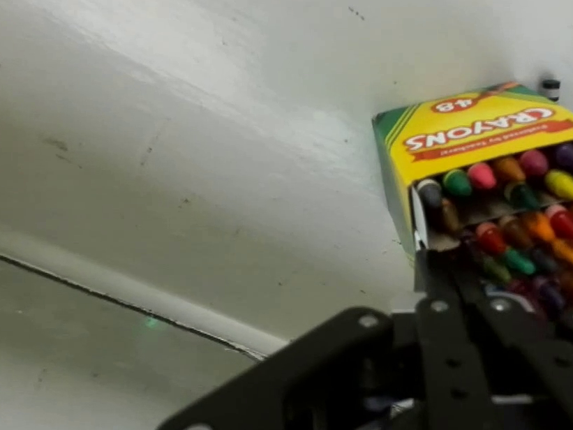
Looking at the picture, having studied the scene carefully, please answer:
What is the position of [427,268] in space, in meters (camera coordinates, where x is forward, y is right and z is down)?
(0.150, 0.042, 0.016)

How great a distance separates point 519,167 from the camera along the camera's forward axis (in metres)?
0.16

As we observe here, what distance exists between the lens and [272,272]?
0.943 feet

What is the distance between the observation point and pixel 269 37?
0.759 feet

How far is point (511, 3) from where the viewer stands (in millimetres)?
220

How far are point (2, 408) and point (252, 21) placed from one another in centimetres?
27.4

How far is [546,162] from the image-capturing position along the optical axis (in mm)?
157

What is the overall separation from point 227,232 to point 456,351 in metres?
0.19

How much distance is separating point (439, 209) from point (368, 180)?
10.6cm

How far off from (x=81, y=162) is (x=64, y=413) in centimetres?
16.8

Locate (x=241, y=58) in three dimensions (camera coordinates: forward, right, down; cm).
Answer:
(23.6, -2.0, -7.1)

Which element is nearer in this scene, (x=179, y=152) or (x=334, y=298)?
(x=179, y=152)

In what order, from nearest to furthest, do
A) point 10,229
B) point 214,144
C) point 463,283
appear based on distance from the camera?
point 463,283, point 214,144, point 10,229

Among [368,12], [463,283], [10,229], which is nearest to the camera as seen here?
[463,283]

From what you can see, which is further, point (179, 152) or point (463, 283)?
point (179, 152)

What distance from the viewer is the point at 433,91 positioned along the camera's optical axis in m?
0.24

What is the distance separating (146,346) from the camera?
0.31 m

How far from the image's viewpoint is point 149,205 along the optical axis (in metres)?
0.27

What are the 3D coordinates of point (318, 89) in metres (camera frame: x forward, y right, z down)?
(0.241, 0.015, -0.059)

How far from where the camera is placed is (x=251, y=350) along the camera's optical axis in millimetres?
312

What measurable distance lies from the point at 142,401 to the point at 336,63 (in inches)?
9.28

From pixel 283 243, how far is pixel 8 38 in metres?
0.15

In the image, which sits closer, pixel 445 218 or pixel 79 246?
pixel 445 218
